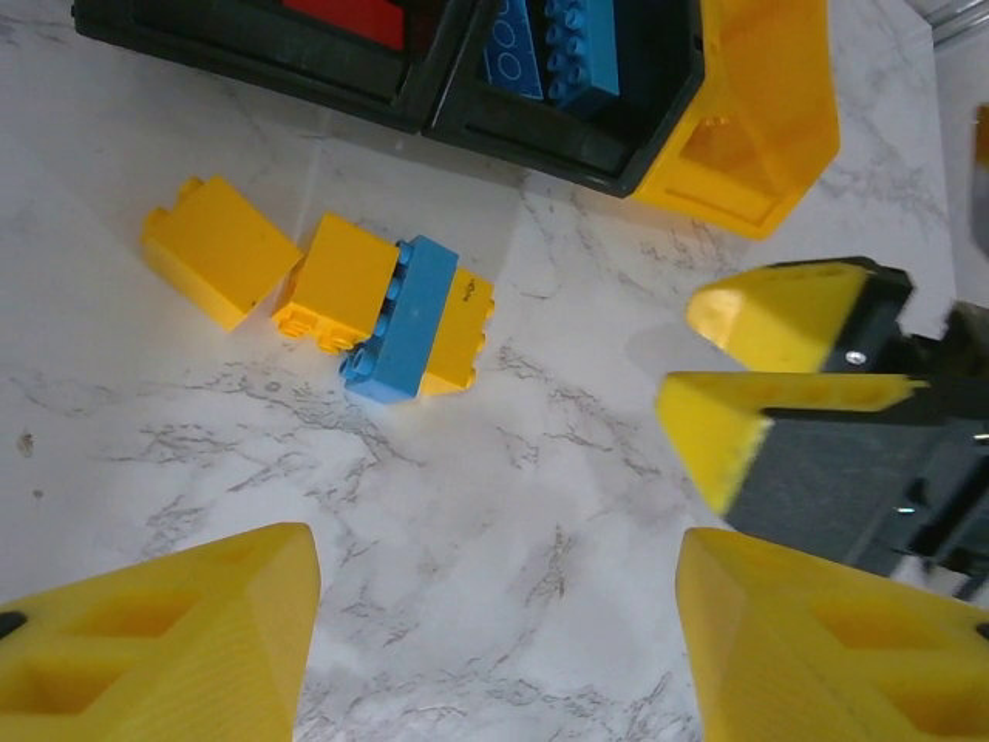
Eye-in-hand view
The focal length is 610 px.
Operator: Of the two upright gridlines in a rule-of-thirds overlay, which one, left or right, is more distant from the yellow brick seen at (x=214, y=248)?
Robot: right
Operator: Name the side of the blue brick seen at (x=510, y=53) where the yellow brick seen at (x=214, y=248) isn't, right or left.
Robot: right
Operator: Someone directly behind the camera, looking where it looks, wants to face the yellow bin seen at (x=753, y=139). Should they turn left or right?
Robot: right
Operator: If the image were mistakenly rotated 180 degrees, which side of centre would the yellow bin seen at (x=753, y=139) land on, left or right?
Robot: left
